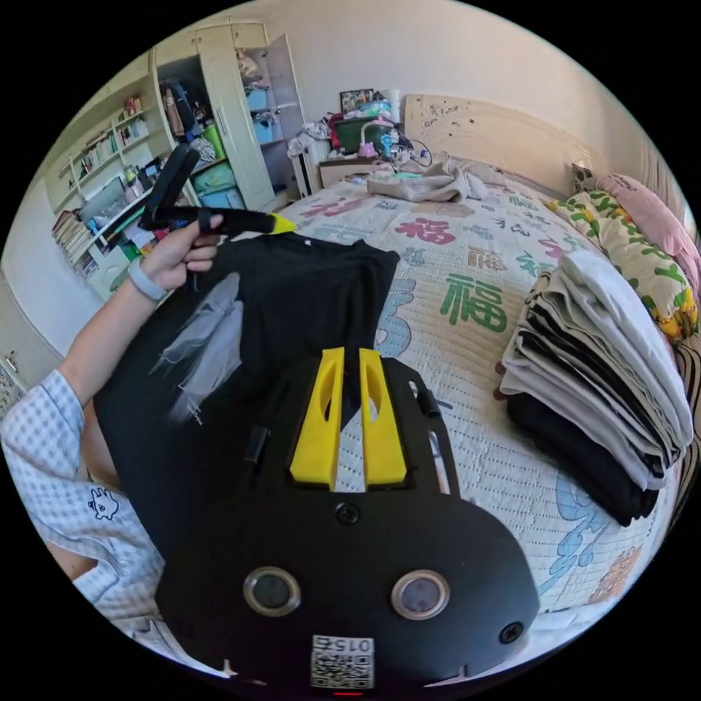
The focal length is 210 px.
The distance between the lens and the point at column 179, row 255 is 17.0 centimeters.
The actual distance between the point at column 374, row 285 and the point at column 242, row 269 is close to 28.3 centimeters.
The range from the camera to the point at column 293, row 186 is 194.7 centimeters.
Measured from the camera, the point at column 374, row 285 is 26.4 centimeters away.
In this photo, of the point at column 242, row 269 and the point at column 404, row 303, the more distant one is the point at column 242, row 269.
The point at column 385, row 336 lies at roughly 23.0 centimeters from the camera.
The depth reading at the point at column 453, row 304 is 24.2 centimeters.
